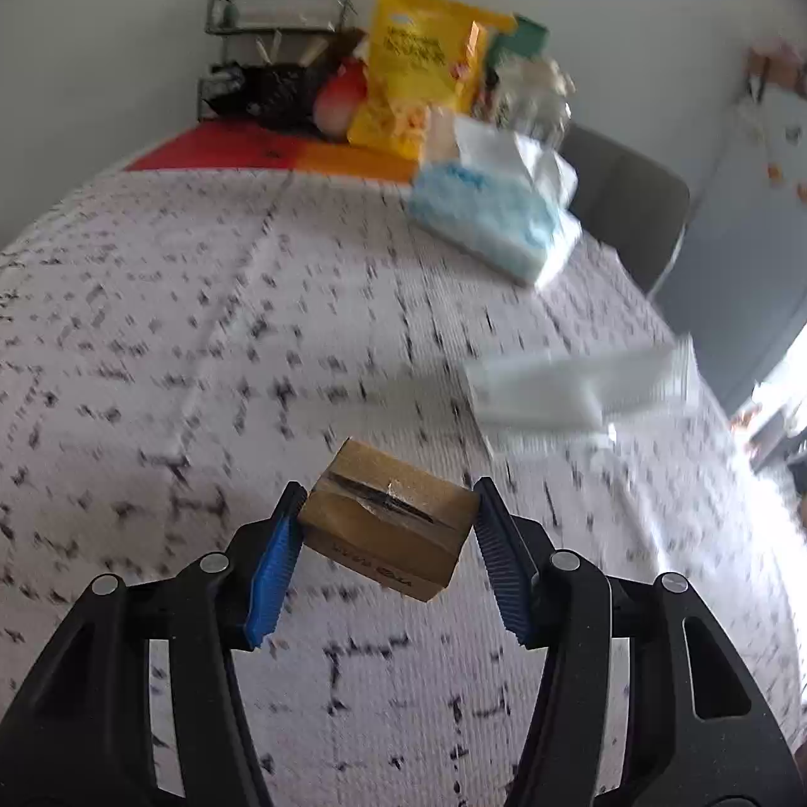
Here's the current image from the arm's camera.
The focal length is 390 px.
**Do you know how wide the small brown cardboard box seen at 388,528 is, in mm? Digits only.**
45

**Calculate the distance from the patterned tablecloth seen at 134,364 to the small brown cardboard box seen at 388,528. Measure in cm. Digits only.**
15.3

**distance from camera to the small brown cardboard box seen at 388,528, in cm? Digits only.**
10.0

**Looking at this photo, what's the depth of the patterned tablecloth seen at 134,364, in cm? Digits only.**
16.7

